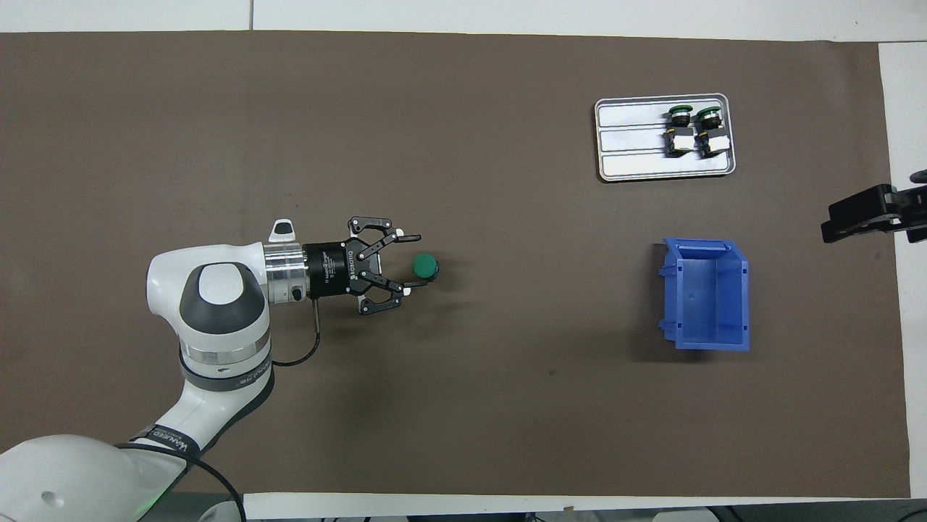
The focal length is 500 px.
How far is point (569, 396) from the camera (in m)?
0.838
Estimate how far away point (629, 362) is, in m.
0.842
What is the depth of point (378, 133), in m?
0.876
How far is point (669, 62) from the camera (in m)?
0.886
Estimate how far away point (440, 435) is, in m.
0.830
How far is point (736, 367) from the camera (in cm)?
84.1
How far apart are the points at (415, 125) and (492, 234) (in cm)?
23.8
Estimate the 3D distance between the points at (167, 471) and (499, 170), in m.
0.638
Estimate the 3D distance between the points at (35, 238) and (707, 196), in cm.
116.1
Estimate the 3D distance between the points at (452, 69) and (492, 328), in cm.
46.2
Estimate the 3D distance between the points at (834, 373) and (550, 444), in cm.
49.6
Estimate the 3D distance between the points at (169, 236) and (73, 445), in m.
0.533
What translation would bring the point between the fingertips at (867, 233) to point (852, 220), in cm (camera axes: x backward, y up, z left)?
7.0, 0.8, 7.1
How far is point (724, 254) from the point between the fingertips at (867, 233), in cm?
30.4
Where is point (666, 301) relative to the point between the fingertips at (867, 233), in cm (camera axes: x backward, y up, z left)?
-31.7, -9.7, 8.0
